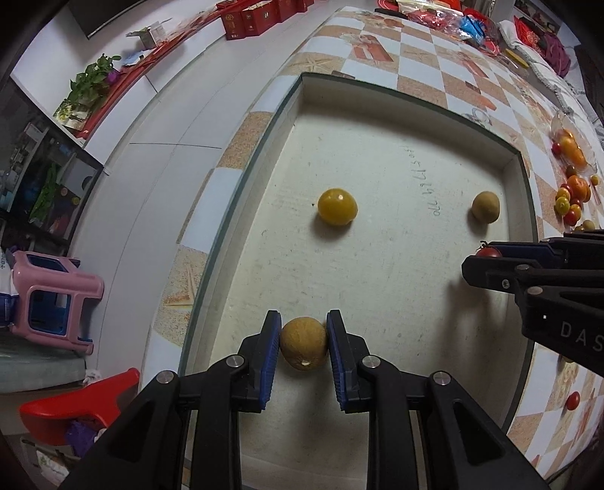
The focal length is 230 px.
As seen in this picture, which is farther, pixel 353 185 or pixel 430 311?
pixel 353 185

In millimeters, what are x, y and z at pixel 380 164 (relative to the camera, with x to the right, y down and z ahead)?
(56, -69, 156)

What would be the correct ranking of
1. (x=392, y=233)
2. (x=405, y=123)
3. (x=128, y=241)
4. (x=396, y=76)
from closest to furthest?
(x=392, y=233), (x=405, y=123), (x=396, y=76), (x=128, y=241)

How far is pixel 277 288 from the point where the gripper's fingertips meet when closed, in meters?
0.024

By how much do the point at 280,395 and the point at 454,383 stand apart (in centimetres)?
10.0

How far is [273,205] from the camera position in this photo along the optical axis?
152mm

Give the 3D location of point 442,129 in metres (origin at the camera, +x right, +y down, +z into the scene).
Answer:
(0.119, -0.110, 0.152)

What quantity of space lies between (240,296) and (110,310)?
3.282 ft

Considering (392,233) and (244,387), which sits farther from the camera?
(392,233)

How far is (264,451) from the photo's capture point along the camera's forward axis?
0.112 metres

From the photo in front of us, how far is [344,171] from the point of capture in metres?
0.155

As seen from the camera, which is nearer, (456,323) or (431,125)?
(456,323)

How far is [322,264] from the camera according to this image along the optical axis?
140 millimetres

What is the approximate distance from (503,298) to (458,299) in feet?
0.162

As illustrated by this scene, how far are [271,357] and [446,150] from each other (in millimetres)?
203

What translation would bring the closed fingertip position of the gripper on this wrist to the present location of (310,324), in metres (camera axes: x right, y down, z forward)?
(0.003, -0.003, -0.024)

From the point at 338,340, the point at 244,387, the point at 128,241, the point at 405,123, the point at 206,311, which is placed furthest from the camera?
the point at 128,241

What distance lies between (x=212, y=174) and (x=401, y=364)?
188 mm

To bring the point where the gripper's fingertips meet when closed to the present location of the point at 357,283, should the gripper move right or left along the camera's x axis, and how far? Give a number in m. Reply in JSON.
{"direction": "right", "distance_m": 0.032}

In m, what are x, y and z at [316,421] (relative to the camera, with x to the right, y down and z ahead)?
(0.007, 0.101, 0.117)

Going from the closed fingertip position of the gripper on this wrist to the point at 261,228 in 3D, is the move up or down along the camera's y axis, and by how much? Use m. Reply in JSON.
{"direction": "up", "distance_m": 0.053}

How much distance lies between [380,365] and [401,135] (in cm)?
17.3

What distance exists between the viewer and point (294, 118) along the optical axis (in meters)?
0.164

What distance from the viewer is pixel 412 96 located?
0.449ft

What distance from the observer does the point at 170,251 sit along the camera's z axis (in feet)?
2.506

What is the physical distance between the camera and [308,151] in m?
0.161

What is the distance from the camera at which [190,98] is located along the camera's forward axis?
0.980 meters
